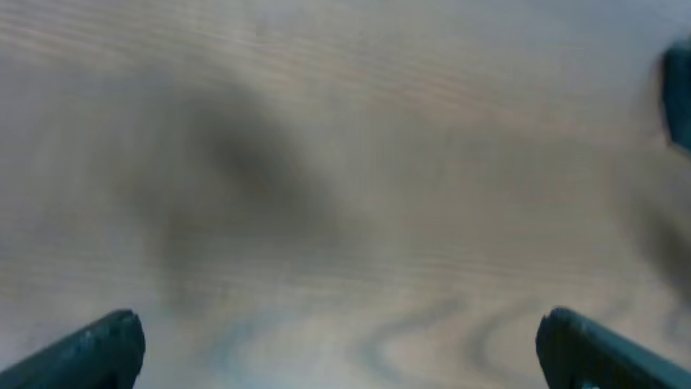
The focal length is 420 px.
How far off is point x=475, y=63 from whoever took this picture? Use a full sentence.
Measured from the camera, point x=475, y=63 is 476 mm away.
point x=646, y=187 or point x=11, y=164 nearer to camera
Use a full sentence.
Looking at point x=646, y=187 and point x=11, y=164, what sits nearer the lens is point x=11, y=164.
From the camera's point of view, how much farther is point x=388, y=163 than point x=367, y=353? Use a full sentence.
The depth of point x=388, y=163 exceeds that of point x=367, y=353 by 65 mm.
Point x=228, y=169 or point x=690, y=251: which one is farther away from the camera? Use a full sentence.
Of the pair point x=228, y=169 and point x=690, y=251, the one farther out is point x=690, y=251.
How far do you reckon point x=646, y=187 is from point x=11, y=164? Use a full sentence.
The distance separating point x=646, y=187 and point x=11, y=164 is roughly 622 mm.
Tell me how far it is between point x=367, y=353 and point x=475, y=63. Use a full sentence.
The segment joining point x=367, y=353 and point x=475, y=63 has a length of 336 mm.
